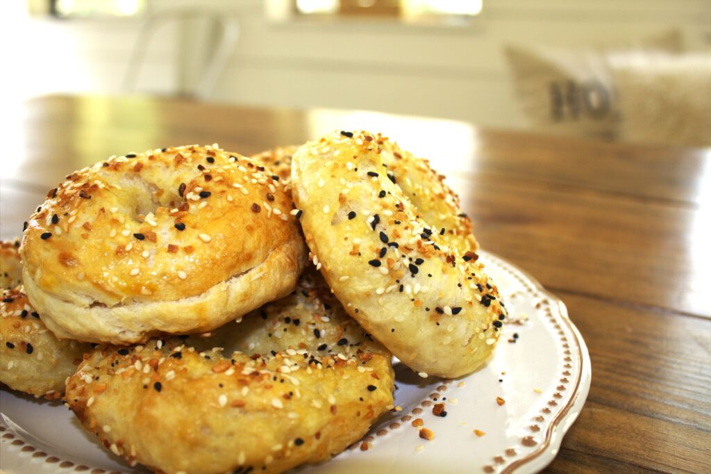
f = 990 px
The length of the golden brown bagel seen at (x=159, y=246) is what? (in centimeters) 9.3
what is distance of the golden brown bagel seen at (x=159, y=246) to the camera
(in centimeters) 33.2
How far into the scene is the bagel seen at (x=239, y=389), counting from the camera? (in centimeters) 31.2
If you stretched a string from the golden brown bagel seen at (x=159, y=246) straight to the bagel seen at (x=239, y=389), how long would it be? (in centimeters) 5.7
